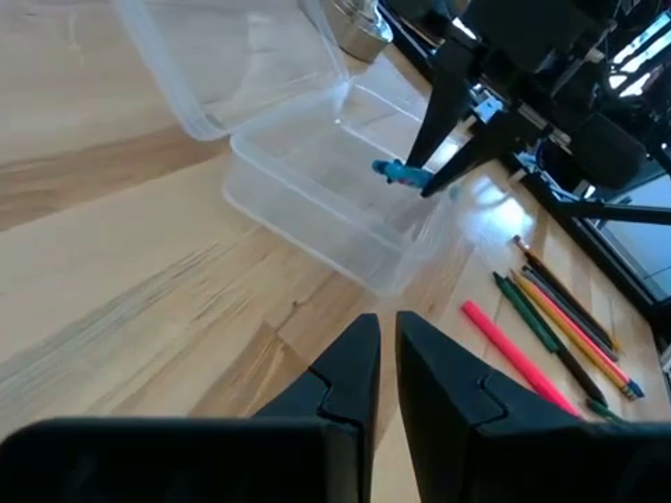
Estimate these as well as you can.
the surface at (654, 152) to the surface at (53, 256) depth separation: 1601 millimetres.
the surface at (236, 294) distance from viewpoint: 222 millimetres.
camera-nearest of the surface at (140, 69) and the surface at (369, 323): The surface at (369, 323).
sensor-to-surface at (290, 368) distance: 215 millimetres.
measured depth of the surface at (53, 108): 220 millimetres.
